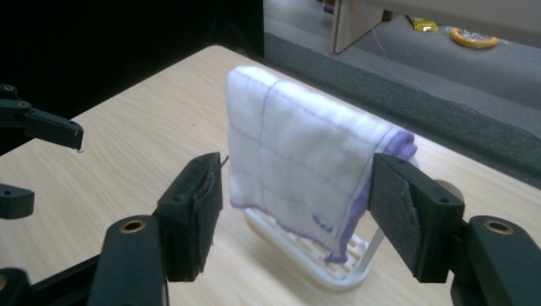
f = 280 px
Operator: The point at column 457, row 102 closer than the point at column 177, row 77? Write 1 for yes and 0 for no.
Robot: 0
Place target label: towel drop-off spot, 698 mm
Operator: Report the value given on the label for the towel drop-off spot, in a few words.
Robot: 698 mm
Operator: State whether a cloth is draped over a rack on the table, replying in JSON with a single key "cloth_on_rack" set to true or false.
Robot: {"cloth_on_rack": true}
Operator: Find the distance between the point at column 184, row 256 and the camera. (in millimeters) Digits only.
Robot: 71
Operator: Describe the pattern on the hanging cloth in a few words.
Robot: thin purple lines forming large squares
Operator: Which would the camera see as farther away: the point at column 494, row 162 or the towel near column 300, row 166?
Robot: point at column 494, row 162
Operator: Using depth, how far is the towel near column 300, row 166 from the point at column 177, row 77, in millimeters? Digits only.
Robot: 449
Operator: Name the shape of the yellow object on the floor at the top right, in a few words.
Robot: a round ring
